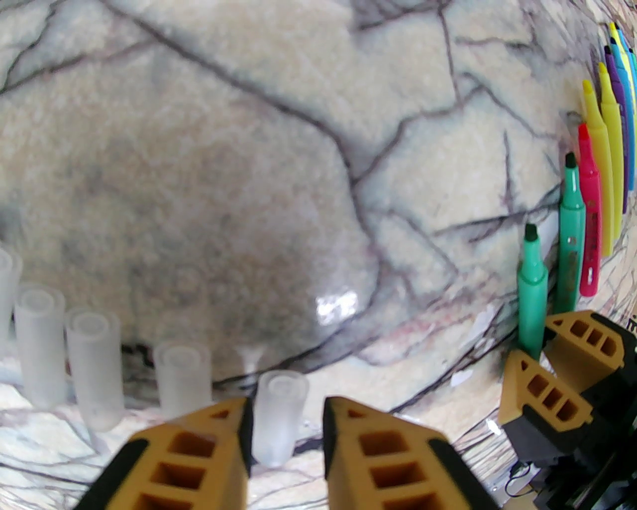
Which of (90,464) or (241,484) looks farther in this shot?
(90,464)

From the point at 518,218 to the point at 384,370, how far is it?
0.263 feet

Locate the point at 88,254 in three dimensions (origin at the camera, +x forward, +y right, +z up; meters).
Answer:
(0.071, -0.050, -0.002)

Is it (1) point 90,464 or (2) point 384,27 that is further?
(1) point 90,464

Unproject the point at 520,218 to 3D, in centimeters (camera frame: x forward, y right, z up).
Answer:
(10.8, 9.3, 1.1)

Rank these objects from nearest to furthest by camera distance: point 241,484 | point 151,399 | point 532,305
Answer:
point 241,484 < point 151,399 < point 532,305

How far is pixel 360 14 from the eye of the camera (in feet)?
0.225

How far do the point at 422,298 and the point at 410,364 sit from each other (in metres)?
0.030

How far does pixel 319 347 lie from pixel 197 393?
4.1cm

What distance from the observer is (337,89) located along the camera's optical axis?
0.244 ft

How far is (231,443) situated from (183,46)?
0.293ft

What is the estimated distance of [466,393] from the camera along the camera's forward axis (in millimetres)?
139

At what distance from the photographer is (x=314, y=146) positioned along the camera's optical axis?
0.255ft

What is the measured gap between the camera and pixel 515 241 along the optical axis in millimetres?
111

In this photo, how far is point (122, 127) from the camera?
6.4cm

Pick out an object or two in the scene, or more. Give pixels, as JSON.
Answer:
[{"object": "clear pen cap", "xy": [278, 418]}]

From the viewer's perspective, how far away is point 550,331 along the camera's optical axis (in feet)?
0.401

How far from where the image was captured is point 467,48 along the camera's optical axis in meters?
0.079
